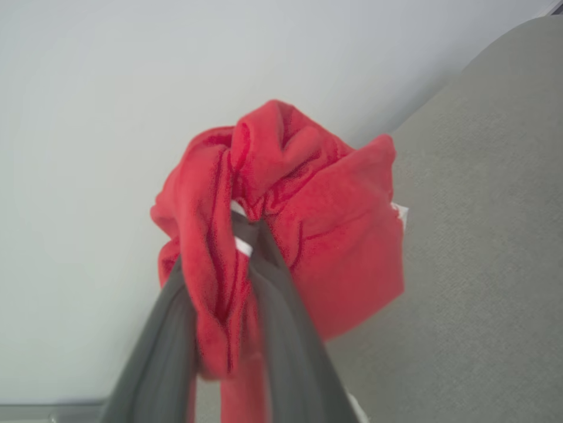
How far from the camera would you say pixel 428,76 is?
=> Around 628 millimeters.
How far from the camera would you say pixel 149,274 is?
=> Around 572 millimeters.
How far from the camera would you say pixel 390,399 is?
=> Around 327 millimeters.
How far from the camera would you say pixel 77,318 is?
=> Around 543 millimeters.
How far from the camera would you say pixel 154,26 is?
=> Around 324 millimeters.
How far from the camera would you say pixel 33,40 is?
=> Around 268 millimeters.
